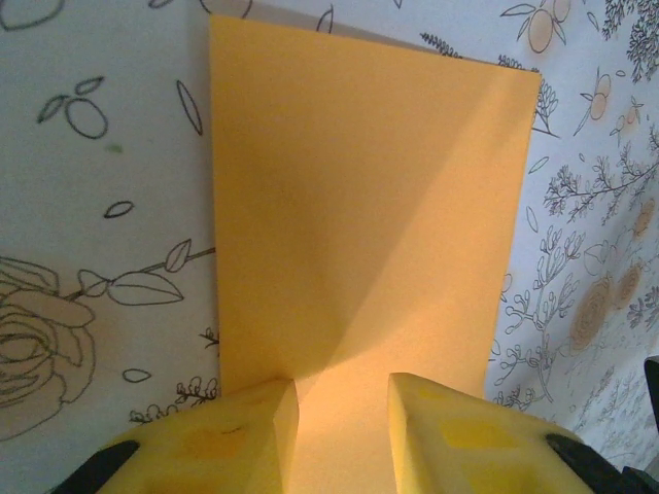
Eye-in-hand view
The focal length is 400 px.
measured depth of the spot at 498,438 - 6.5 cm
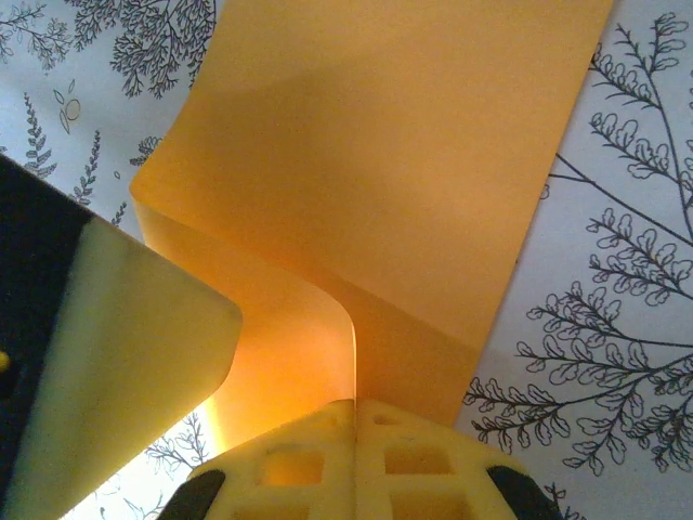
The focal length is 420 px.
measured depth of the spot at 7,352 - 4.2 cm
